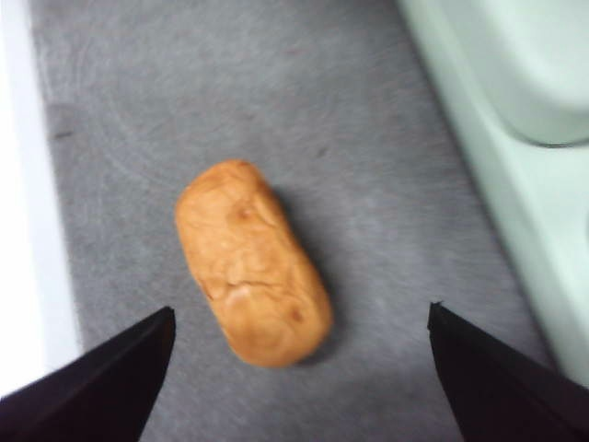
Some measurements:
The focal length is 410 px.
Which object, the point at <11, 161> or the cracked orange-brown potato located at <253, 262>, has more distance to the camera? Format: JSON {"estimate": "point at <11, 161>"}
Which object, the point at <438, 144> or the point at <226, 208>, has more distance to the camera? Format: JSON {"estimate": "point at <438, 144>"}
Which object, the point at <96, 40> or the point at <399, 366>, has more distance to the camera? Format: JSON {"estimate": "point at <96, 40>"}
How far does the point at <23, 257> lie from the point of view of this shot in cm? No need to be exact. Format: JSON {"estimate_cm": 21}
If you stretched a string from the point at <438, 144> straight to the cracked orange-brown potato located at <253, 262>, how long would it be in cm? No need to be exact. Format: JSON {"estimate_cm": 14}
Can you tell how far the point at <391, 191> is from the camera in cm? No need to be exact. Format: JSON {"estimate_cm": 23}
